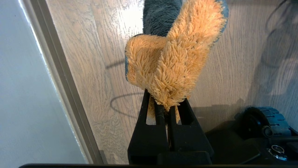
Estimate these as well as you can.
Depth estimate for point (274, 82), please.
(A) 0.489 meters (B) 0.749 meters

A

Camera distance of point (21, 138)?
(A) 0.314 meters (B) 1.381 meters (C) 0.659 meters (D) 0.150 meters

A

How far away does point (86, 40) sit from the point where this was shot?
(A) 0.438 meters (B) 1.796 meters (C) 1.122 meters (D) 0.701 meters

A

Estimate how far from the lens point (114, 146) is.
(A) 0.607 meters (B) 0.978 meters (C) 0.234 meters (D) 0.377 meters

A

